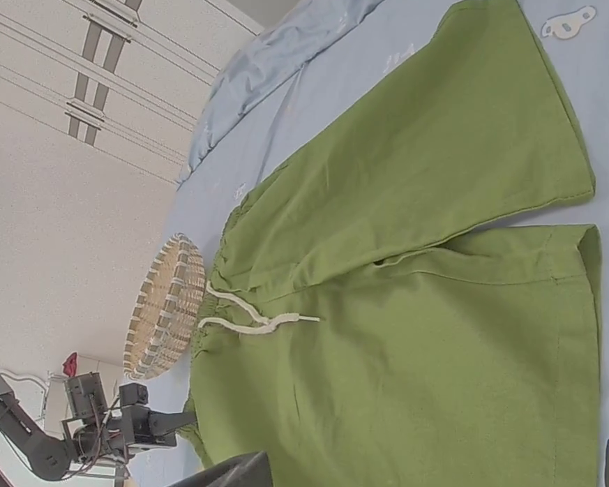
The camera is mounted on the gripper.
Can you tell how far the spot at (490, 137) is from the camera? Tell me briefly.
Roughly 23.7 centimetres from the viewpoint.
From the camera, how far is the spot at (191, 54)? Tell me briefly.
Estimated at 150.8 centimetres.
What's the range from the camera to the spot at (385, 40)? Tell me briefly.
Maybe 48.0 centimetres.
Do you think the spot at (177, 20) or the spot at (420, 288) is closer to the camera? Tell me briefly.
The spot at (420, 288) is the nearer one.
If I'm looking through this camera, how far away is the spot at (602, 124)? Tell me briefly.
Somewhere near 16.9 centimetres.
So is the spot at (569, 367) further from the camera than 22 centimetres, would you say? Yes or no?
No.
